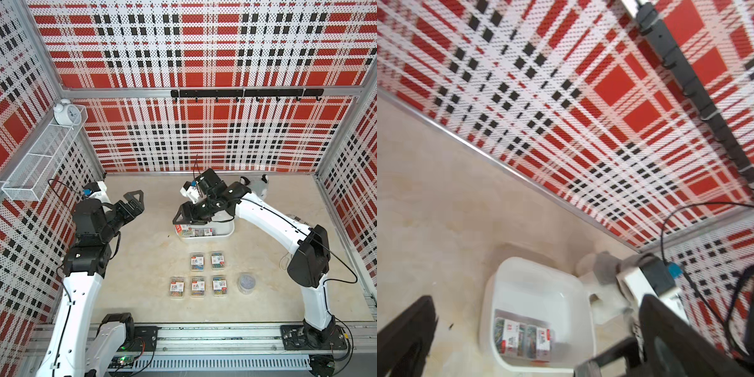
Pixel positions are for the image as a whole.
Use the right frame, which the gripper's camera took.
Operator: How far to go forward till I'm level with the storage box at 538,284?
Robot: The approach depth from the fingertips to the storage box at 538,284 is about 0.271 meters.
